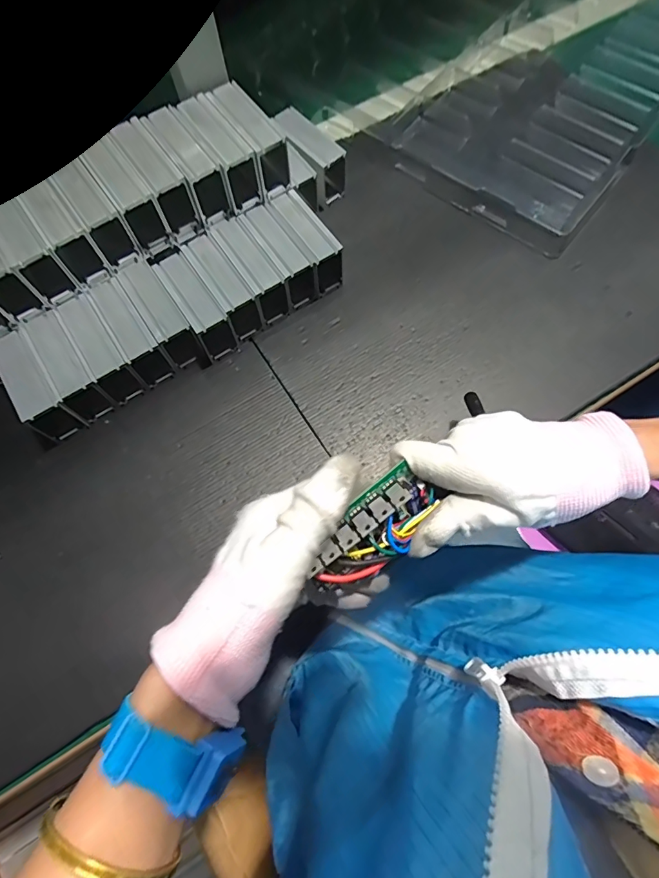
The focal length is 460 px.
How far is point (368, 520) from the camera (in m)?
0.235
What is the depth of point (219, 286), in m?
0.417
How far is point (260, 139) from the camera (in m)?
0.403
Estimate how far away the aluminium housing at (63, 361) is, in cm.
40.5
